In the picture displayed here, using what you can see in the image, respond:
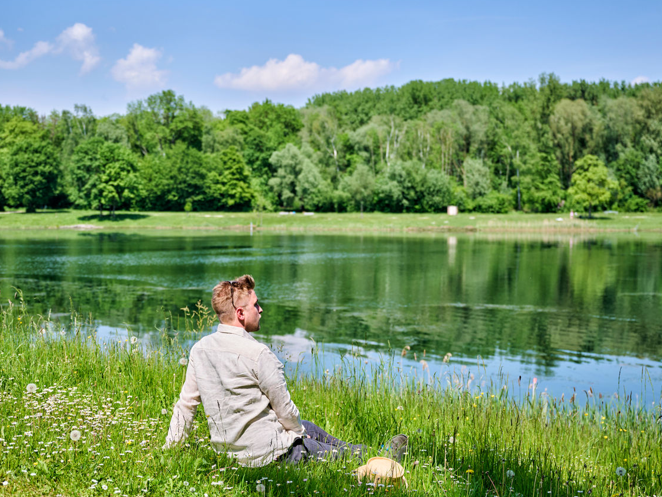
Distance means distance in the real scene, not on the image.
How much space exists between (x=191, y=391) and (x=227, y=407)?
16.7 inches

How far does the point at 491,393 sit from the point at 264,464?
24.0ft

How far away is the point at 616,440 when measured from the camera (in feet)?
25.3

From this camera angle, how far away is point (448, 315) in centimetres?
2193

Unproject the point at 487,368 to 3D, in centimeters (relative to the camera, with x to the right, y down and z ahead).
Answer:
(378, 290, 1481)

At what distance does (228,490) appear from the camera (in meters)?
4.24

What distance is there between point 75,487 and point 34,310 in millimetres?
17759

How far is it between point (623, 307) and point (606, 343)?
6647mm

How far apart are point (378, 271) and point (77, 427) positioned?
29.4 m

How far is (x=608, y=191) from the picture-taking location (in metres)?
76.3

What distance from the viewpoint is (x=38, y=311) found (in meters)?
19.6

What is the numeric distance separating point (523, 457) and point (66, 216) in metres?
77.6

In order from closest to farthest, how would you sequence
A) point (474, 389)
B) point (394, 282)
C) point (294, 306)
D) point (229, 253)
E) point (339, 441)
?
point (339, 441) → point (474, 389) → point (294, 306) → point (394, 282) → point (229, 253)

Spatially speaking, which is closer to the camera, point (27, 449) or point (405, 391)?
point (27, 449)

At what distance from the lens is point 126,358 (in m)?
9.27

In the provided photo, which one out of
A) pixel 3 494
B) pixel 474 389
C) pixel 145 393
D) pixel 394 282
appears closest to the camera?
pixel 3 494

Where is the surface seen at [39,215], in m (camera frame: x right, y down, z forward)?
(-35.25, -4.00, 74.36)

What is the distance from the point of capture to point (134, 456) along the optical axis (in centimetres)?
461

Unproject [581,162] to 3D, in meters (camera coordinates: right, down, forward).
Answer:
(31.92, -11.00, 78.90)

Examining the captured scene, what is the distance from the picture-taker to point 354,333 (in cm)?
1853

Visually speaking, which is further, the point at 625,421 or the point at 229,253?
the point at 229,253

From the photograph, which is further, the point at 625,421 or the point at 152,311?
the point at 152,311

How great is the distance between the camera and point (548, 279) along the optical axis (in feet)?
102
